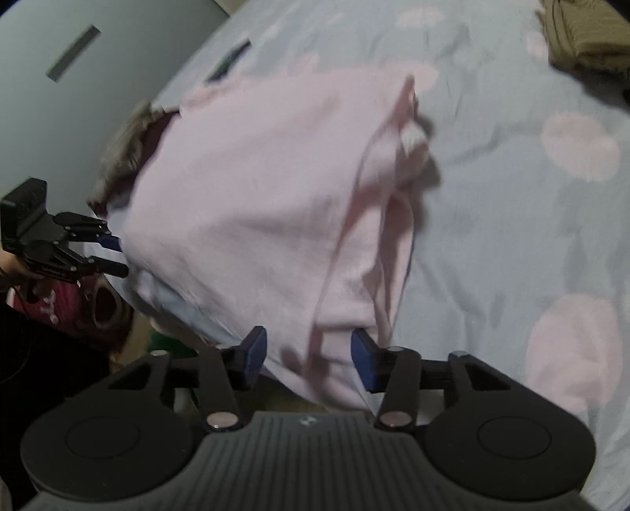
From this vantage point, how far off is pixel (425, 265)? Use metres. Pixel (425, 265) lies at roughly 0.178 m from the camera.
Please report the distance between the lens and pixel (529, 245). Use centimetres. Pixel (529, 245) is at a depth of 14.3 cm.
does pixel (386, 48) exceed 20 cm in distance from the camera yes
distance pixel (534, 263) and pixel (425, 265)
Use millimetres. The straight-line distance between pixel (534, 263) and pixel (425, 265) is 72 mm.
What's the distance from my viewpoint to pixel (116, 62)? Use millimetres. Measured from the camera, pixel (116, 62) is 1109 mm away.
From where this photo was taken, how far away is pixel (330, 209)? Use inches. In this image, the depth of pixel (330, 209) is roughly 6.8 in.
